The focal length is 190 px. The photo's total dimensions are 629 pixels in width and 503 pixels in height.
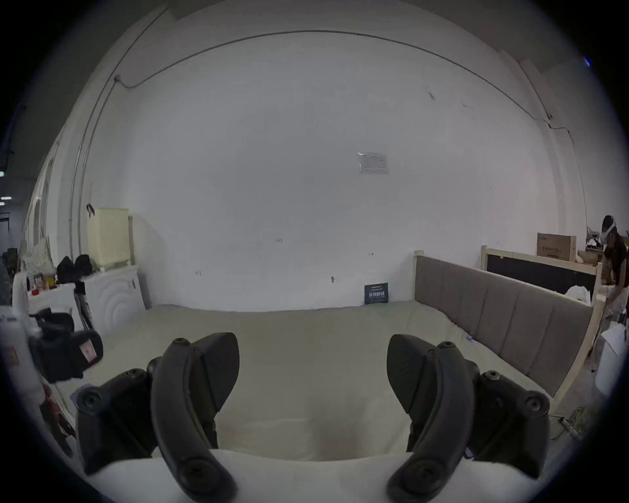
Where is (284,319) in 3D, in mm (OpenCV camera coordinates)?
(-177, 401, 1051)

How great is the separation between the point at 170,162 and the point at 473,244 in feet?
8.67

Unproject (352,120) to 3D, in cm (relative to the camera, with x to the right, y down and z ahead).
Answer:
(27.3, -95.3, 111.4)

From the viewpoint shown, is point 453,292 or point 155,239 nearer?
point 453,292

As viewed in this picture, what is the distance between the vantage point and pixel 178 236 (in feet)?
3.82

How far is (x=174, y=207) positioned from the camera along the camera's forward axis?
114.0 centimetres

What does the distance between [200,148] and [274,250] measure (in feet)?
3.23

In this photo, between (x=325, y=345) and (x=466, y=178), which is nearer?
(x=325, y=345)

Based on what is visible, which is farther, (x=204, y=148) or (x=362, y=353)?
(x=204, y=148)

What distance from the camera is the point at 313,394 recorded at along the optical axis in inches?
18.63

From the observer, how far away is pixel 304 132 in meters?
1.12

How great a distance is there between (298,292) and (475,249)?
5.115 ft

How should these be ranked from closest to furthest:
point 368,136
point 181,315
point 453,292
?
point 453,292 → point 181,315 → point 368,136

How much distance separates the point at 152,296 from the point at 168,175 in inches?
41.18

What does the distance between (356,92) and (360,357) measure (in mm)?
1726

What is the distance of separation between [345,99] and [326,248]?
115.6cm

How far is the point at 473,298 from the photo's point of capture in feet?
1.97

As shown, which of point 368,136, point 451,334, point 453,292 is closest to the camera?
point 451,334

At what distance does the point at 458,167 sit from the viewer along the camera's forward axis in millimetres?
1163

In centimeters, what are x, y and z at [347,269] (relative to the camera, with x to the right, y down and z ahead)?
(21.9, 11.6, 122.7)

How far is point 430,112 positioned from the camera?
110.5 centimetres

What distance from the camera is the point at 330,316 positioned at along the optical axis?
3.466ft

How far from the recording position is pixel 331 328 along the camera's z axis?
0.91 m
